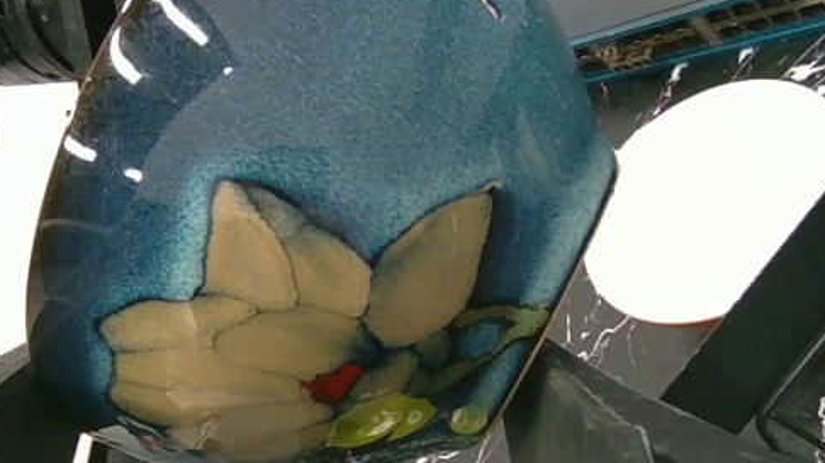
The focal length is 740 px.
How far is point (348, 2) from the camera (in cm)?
9.3
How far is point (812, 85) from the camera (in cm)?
36.1
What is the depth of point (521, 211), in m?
0.096
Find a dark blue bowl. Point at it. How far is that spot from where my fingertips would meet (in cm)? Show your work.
Where the fingertips would meet: pixel (291, 340), depth ≈ 14.9 cm
Dark blue bowl: pixel (331, 178), depth ≈ 9.2 cm
Forward = object depth - fingertip depth = 9.2 - 14.9 = -5.7 cm
Right of the fingertips ≈ 0.8 cm
Down from the fingertips ≈ -2.7 cm
Distance = √(forward² + right² + down²) = √((-5.7)² + 0.8² + (-2.7)²) = 6.4 cm
